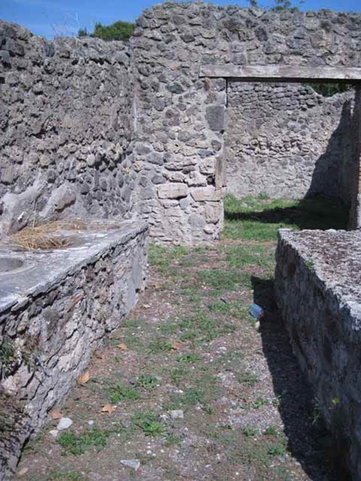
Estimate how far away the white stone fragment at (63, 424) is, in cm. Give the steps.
Endpoints: (57, 423), (72, 423)
True size ~ 8.1 cm
Size in the image = 72 - 57 = 15 px
Focal length ~ 540 px
Distance from the camera = focal length * true size / size in the image = 540 * 8.1 / 15 = 291.6 cm
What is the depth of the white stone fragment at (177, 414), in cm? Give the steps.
Endpoints: (169, 415), (183, 414)
True size ~ 8.4 cm
Size in the image = sqrt((183 - 169)**2 + (415 - 414)**2) = 14 px
Distance from the camera = focal length * true size / size in the image = 540 * 8.4 / 14 = 324.0 cm
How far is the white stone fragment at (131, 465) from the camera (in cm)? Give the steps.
Endpoints: (120, 463), (140, 463)
True size ~ 9.9 cm
Size in the image = 140 - 120 = 20 px
Distance from the camera = focal length * true size / size in the image = 540 * 9.9 / 20 = 267.3 cm
